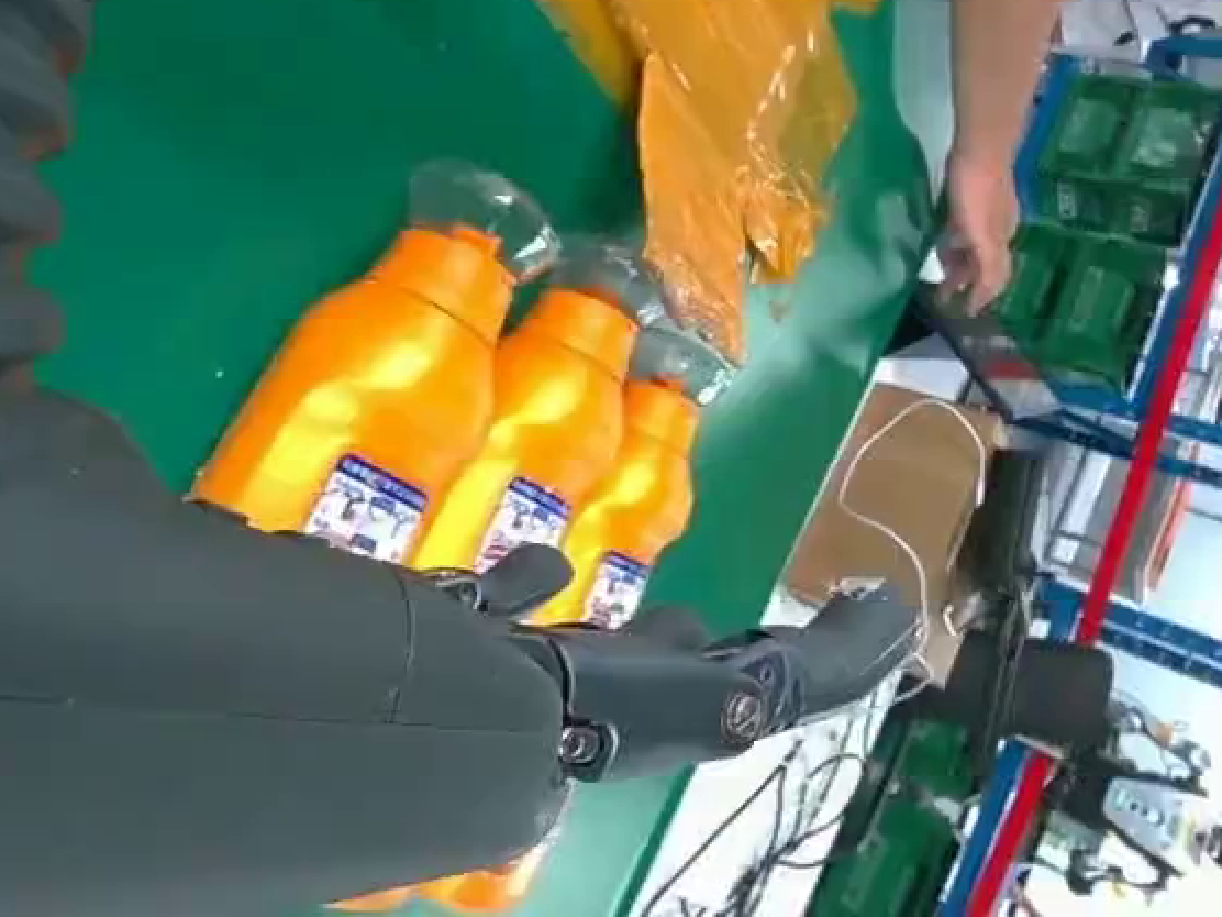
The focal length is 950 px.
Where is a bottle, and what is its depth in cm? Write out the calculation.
Pixel: (354, 434)
Edges: (308, 310), (486, 428)
Size in pixels = √((486 − 308)² + (428 − 310)²) = 214 px
Real size ≈ 7.5 cm
Distance from the camera = focal length × real size / size in pixels = 950 × 7.5 / 214 = 33.3 cm
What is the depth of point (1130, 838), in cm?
386.7
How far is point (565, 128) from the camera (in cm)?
44.5
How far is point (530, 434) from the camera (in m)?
0.40
